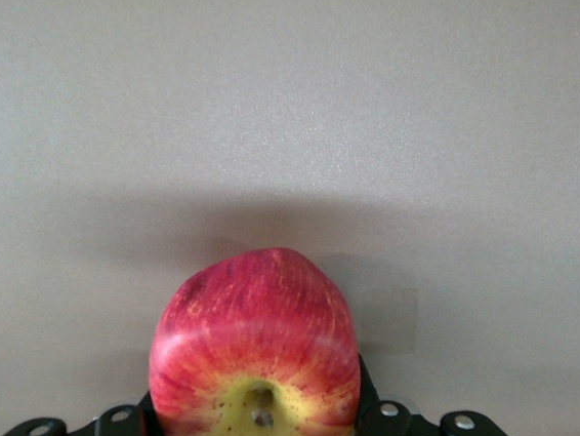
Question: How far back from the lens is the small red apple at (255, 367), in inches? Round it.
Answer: 4 in, roughly.

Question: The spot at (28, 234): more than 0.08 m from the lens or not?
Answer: Yes.

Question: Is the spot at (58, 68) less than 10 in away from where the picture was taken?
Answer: Yes.

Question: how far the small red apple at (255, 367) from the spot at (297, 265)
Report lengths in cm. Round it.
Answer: Close to 3 cm.

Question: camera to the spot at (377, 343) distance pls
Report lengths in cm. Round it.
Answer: Around 17 cm.

